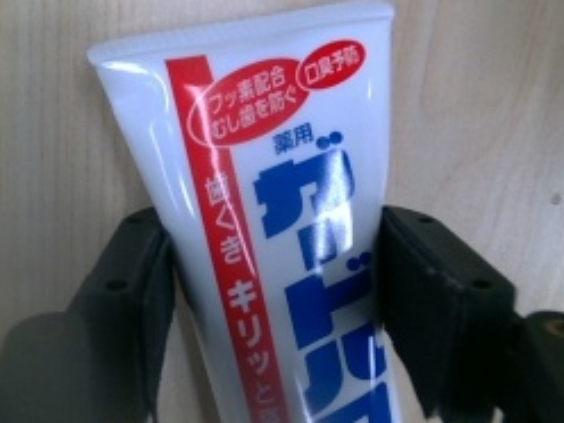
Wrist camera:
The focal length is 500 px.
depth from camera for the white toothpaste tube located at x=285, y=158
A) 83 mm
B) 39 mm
A

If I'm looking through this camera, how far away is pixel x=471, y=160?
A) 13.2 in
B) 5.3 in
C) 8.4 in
B

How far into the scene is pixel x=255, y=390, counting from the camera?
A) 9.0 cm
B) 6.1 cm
A

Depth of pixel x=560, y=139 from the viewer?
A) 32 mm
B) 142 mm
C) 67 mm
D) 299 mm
B

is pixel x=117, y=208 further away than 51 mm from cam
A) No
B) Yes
B

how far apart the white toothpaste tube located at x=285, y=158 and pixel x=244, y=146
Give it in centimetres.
0.7 cm.

